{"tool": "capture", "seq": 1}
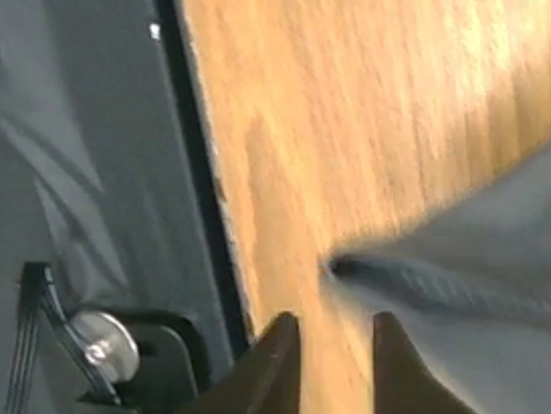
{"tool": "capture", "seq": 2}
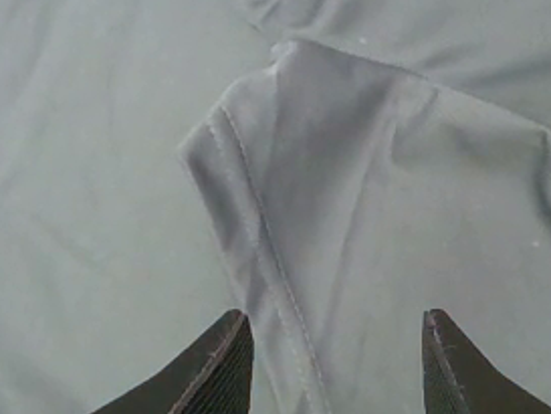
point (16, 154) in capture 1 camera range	28.3 cm
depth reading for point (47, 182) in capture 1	28.2 cm
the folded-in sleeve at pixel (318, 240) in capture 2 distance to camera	28.1 cm
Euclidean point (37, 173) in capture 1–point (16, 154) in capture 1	1.0 cm
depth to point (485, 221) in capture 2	25.9 cm
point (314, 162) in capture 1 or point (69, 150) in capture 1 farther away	point (69, 150) in capture 1
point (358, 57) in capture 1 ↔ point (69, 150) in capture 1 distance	11.0 cm
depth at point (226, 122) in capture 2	25.8 cm
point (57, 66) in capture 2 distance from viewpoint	33.0 cm
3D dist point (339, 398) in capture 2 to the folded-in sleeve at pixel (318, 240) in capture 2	5.5 cm
